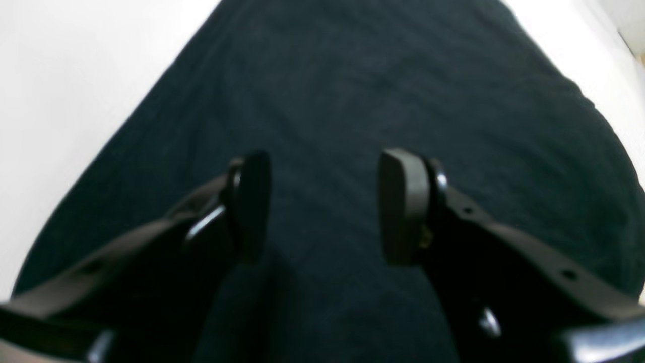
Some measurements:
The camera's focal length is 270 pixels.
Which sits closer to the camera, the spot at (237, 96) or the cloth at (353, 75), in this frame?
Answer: The spot at (237, 96) is nearer the lens.
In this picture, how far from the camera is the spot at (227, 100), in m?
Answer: Approximately 0.187 metres.
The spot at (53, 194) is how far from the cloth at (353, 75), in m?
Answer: 0.210 metres
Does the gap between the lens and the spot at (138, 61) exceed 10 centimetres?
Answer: Yep
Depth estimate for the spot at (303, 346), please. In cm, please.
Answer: The camera is 17.1 centimetres from the spot at (303, 346).
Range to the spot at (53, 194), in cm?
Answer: I'd say 14.1 centimetres.
